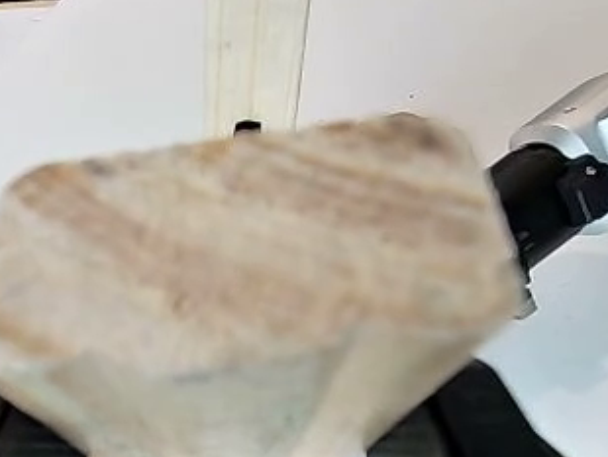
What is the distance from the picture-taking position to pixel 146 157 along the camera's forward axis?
62mm

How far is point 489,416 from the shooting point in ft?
0.221

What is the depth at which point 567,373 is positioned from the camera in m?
0.302

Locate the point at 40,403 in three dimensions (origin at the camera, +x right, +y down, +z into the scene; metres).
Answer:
(-0.028, 0.019, 0.059)

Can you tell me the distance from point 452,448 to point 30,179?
0.053 m

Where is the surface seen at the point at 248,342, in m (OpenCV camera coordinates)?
(-0.005, 0.011, 0.054)

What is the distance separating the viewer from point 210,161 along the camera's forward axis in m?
0.062

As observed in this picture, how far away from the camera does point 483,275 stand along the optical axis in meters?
0.058

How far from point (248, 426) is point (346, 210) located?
0.026 metres

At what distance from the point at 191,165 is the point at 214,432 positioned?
2.9cm

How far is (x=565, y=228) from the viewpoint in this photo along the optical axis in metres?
0.272

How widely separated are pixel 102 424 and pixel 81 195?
0.026 meters

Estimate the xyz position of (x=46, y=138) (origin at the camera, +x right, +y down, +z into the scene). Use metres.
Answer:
(-0.212, -0.075, 0.478)

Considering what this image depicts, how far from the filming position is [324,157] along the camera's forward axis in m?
0.062

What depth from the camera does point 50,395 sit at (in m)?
0.057

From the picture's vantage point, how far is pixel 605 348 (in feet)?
1.024
